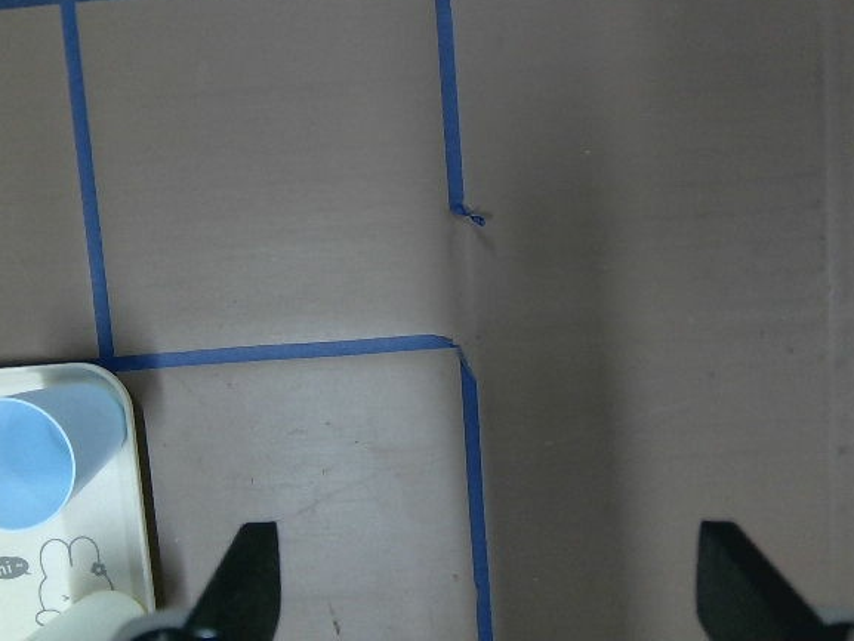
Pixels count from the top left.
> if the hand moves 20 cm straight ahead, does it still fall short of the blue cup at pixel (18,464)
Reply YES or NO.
YES.
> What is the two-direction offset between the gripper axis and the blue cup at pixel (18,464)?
The gripper should go 11.2 in left and 3.3 in down.
